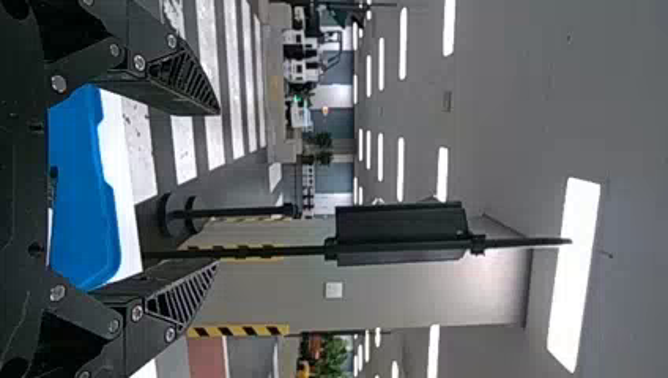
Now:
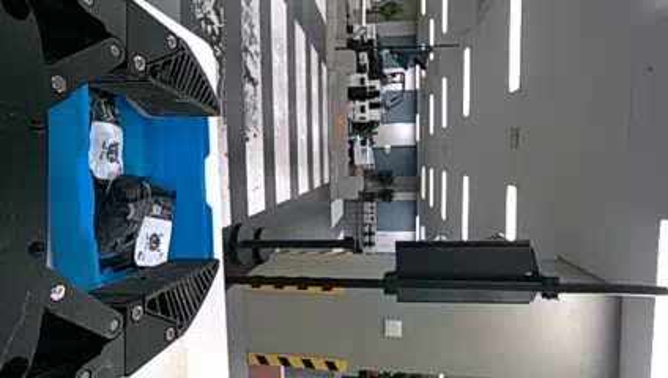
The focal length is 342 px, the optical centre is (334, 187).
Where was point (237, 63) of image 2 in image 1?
[154, 9]
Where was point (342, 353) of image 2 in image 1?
[285, 319]
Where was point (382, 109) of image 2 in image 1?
[319, 69]
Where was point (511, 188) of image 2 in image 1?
[443, 150]
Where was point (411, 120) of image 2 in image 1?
[349, 81]
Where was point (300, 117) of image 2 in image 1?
[231, 75]
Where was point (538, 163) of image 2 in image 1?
[467, 126]
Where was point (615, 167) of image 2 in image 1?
[534, 131]
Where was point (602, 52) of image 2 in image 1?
[528, 20]
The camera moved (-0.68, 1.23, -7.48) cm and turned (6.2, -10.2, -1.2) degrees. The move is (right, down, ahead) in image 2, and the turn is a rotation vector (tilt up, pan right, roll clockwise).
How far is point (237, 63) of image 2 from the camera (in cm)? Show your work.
Match in image 1: (154, 9)
Lens distortion: small
Corrected for the turn = (154, 9) rotated by (-6.2, 10.2, 1.2) degrees = (235, 61)
Parallax in x = 235 − 237 = -2 px, too small to triangulate
Depth by eye ≈ 260.2 cm
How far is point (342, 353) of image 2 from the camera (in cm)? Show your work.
Match in image 1: (285, 319)
Lens distortion: small
Corrected for the turn = (285, 319) rotated by (-6.2, 10.2, 1.2) degrees = (342, 361)
Parallax in y = 361 − 353 = 8 px, too small to triangulate
Depth by eye ≈ 262.2 cm
